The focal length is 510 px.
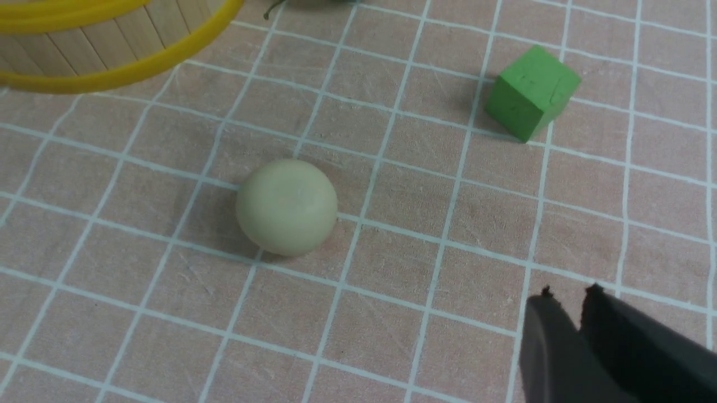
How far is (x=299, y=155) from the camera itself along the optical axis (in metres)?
0.313

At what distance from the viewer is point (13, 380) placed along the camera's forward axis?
25.9 cm

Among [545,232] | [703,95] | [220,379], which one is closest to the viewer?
[220,379]

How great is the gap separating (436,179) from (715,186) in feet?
0.545

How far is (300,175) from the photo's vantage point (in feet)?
0.867

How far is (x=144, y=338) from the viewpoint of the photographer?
0.876ft

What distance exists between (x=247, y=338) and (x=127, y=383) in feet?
0.206

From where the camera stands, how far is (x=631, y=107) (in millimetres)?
328

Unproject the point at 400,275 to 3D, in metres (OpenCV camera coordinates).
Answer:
(0.023, 0.036, 0.281)

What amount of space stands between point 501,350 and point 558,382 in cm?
18.4

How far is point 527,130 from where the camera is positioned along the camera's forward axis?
306mm

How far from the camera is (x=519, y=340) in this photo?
0.266 m

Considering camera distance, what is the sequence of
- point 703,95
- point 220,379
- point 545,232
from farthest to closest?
1. point 703,95
2. point 545,232
3. point 220,379

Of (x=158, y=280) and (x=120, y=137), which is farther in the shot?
(x=120, y=137)

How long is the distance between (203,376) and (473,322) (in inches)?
5.60

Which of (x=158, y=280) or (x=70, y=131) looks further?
(x=70, y=131)

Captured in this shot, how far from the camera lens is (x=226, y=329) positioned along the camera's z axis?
26.8 cm

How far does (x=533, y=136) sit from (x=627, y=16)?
13.0 centimetres

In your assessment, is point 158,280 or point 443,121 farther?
point 443,121

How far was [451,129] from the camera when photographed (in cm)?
32.1

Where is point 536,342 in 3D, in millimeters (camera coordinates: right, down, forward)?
(37, 28, 106)

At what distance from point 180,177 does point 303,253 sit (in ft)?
0.310

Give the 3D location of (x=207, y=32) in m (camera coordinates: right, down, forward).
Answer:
(-0.102, -0.120, 0.343)
